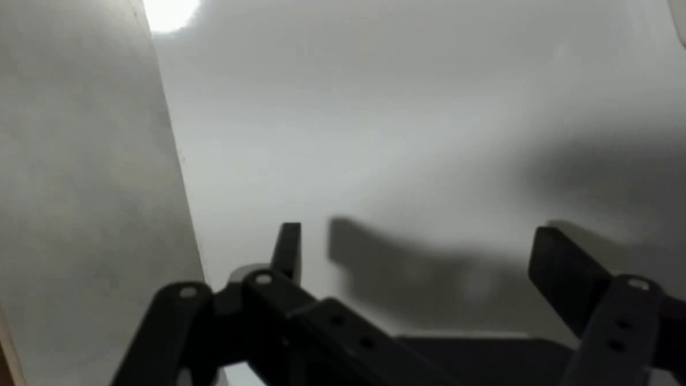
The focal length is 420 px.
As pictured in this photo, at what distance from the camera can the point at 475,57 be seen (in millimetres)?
161

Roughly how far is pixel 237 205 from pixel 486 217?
107mm

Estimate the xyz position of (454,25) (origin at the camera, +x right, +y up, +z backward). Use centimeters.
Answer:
(4.2, 6.3, -15.9)

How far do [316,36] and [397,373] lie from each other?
13.1 cm

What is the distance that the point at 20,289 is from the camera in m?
0.209

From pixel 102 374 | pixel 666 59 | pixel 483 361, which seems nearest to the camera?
pixel 483 361

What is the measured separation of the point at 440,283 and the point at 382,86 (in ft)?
0.292

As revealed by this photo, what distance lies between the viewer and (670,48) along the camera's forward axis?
0.503 ft

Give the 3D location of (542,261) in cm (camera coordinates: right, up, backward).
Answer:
(7.2, -2.5, -15.2)

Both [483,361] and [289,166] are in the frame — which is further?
[289,166]

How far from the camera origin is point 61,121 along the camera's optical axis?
18.3 centimetres

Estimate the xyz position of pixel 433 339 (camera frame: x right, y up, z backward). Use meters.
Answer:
(0.020, -0.033, -0.096)

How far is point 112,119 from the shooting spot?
181mm

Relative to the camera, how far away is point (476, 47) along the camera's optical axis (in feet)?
0.525

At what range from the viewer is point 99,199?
7.55 inches

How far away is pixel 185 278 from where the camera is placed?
199mm

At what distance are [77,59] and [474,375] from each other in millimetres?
187

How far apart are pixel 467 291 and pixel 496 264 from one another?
0.058 feet

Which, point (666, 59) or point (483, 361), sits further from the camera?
point (666, 59)

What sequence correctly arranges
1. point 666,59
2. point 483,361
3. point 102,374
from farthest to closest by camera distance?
1. point 102,374
2. point 666,59
3. point 483,361

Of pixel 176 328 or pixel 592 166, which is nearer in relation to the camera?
pixel 176 328

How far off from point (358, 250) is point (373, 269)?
0.011 m

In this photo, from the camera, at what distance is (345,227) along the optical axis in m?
0.184
